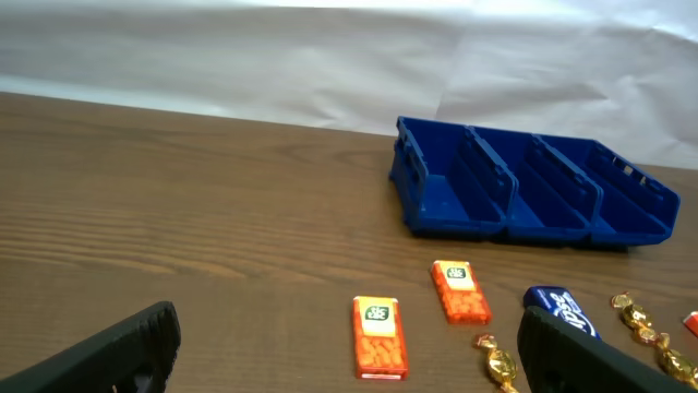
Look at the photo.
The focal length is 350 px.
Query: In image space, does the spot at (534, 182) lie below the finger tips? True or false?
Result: False.
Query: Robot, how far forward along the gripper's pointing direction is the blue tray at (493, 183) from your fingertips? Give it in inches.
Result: Close to 11.7 in.
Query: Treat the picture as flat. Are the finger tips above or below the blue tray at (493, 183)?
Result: The finger tips appear below the blue tray at (493, 183) in the picture.
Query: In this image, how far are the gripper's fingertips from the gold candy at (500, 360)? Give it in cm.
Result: My estimate: 22.4 cm.
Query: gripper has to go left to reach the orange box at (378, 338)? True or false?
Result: False
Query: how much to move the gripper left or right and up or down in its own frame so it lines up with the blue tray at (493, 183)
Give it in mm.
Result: Aligning the claw with the blue tray at (493, 183) in the gripper frame takes 150 mm to the right and 88 mm down.
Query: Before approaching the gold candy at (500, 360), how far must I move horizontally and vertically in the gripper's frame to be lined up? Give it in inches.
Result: Move the gripper 4.4 in to the right and 6.0 in down.
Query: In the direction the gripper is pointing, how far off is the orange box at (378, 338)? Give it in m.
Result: About 0.120 m along the axis.
